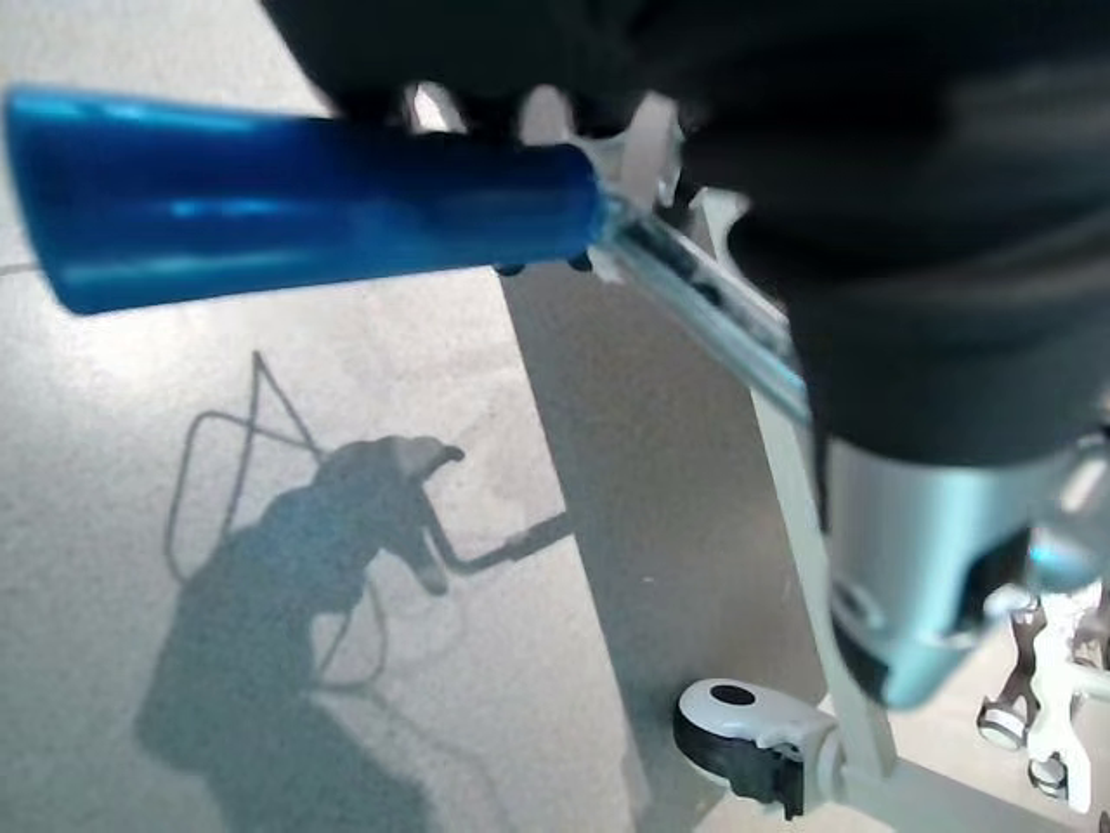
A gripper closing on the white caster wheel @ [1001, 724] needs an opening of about 8.0 centimetres.
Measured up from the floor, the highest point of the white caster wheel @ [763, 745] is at 15.6 centimetres.
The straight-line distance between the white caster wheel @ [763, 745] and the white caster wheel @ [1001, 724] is 74.9 centimetres.
